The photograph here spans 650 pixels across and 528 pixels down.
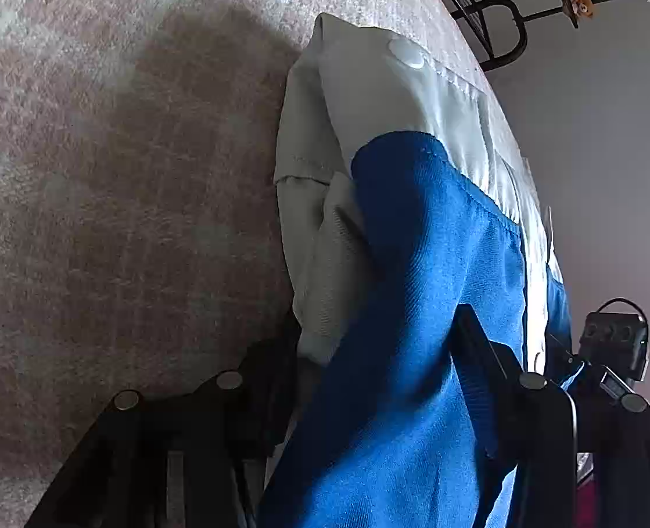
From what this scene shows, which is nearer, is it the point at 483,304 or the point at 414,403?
the point at 414,403

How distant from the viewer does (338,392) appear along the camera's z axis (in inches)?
3.89

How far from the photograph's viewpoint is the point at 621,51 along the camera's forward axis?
0.90 m

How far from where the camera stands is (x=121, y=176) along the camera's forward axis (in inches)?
3.76

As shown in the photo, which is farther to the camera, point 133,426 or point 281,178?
point 281,178

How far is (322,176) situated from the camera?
0.14 metres

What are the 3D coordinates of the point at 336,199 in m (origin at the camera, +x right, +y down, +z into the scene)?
(0.004, -0.022, 0.122)

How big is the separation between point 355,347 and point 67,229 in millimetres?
90

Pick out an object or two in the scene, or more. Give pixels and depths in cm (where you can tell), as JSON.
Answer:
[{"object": "round white snap", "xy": [405, 53], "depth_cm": 12.5}, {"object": "black metal rack", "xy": [493, 28]}, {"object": "pink-and-white plaid bed cover", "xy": [86, 144], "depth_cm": 8.6}]

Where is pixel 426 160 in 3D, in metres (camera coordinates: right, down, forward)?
(0.033, -0.034, 0.111)

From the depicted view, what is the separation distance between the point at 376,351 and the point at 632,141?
1.41 meters

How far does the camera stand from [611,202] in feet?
3.09

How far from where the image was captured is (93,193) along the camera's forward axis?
89 mm

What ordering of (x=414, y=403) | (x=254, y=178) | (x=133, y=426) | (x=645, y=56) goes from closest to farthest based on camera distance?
(x=133, y=426) < (x=414, y=403) < (x=254, y=178) < (x=645, y=56)

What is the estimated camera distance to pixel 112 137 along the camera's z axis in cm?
9.3

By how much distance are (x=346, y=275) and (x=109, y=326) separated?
0.08m

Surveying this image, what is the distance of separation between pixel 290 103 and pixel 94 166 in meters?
0.09

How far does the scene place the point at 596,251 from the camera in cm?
96.8
